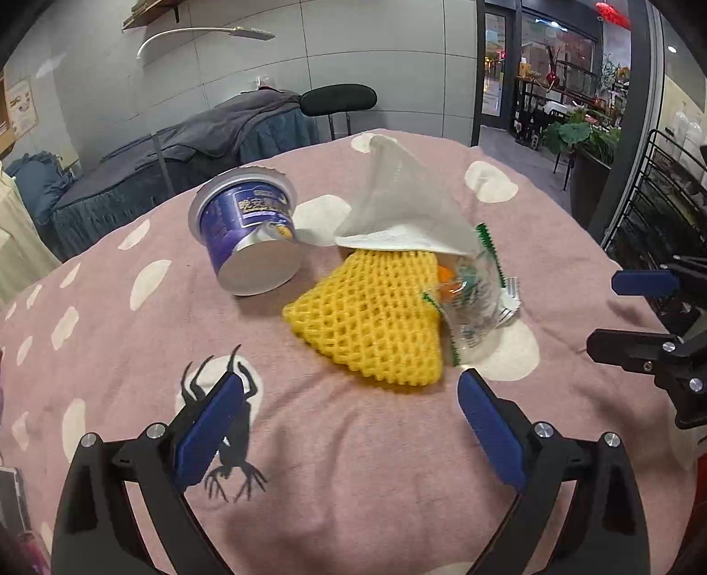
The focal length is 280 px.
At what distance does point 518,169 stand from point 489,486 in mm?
3016

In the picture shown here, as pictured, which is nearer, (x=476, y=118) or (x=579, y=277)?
(x=579, y=277)

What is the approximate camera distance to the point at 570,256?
0.194 metres

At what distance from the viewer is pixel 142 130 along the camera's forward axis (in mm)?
1204

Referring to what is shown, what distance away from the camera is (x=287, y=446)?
0.124m

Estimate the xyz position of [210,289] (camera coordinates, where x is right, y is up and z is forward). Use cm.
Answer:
(-12.2, -0.1, 21.7)

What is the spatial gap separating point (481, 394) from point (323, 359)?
0.103 meters

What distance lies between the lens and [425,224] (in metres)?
0.202

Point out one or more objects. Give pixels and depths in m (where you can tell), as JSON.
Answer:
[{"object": "clear plastic wrapper", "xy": [473, 304]}, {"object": "pink spotted tablecloth", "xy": [351, 468], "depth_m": 0.117}, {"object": "white paper bag", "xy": [396, 204], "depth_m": 0.212}, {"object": "yellow foam net", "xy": [374, 327]}, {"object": "purple cup", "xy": [249, 231], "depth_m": 0.163}, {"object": "black wire rack", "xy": [660, 209]}]

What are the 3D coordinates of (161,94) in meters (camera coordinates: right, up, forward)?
(-1.107, 1.133, 1.030)

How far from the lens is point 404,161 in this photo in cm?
18.8

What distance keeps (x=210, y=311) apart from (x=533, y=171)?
3137mm

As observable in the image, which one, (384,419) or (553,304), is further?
(553,304)

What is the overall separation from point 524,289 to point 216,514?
26.5 cm

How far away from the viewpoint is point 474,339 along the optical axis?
0.542 ft

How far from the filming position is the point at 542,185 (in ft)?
6.736

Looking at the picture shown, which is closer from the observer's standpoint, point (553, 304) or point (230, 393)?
point (230, 393)

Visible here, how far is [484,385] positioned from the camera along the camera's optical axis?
94mm
